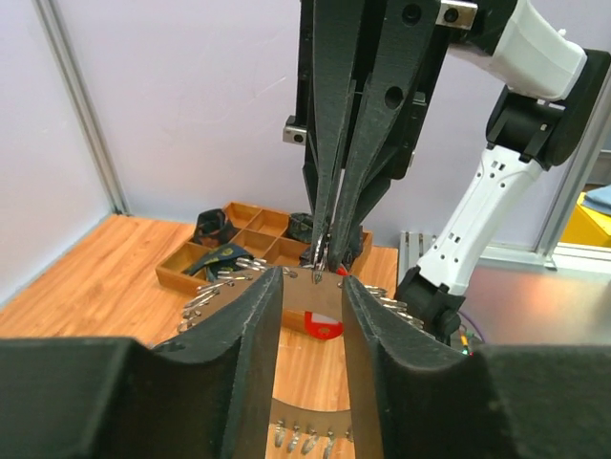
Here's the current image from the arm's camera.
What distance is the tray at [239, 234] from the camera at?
31 inches
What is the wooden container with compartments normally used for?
It is used for storing and sorting items.
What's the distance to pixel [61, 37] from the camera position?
29 inches
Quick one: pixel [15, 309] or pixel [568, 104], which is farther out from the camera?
pixel [15, 309]
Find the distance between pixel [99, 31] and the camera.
29 inches
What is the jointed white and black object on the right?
A robot arm
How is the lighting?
Bright and fairly even
